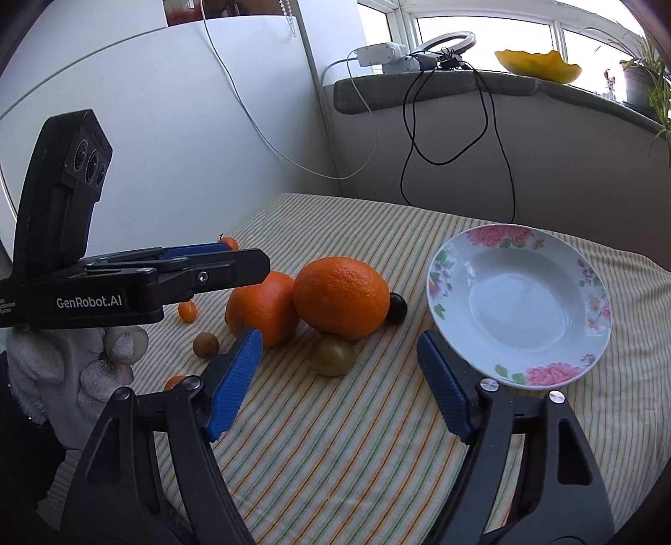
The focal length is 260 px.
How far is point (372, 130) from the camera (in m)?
0.490
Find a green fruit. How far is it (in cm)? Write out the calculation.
Position in the image: (331, 354)
Endpoints: (311, 348), (353, 365)
Span in pixels = √((353 - 311)² + (365 - 348)²) = 45 px
Real span ≈ 3.3 cm
Distance from the camera = focal length × real span / span in pixels = 260 × 3.3 / 45 = 19.1 cm
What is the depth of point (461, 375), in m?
0.075
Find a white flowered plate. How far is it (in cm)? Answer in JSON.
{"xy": [520, 305], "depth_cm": 18.5}
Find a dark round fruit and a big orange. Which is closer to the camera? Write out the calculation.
Dark round fruit: at (397, 313), depth ≈ 20.7 cm
Big orange: at (341, 296), depth ≈ 17.0 cm
Comparison: 17.0 < 20.7
Closer: big orange
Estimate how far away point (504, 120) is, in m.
0.329
